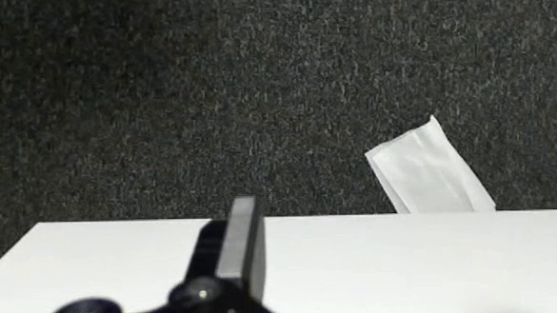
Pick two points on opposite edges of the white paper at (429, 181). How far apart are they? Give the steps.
True size ≈ 13.7 cm
Opposite edges: (392, 204), (464, 161)
Size in the image = √((464 - 392)² + (204 - 161)²) = 84 px
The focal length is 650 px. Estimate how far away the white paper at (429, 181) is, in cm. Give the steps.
Depth = focal length · true size / size in the image = 650 · 13.7 / 84 = 106.0 cm
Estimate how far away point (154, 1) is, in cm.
98.8
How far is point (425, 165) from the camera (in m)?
1.059
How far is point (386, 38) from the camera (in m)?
1.039
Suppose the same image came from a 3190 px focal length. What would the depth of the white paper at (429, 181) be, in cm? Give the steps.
Depth = focal length · true size / size in the image = 3190 · 13.7 / 84 = 520.3 cm
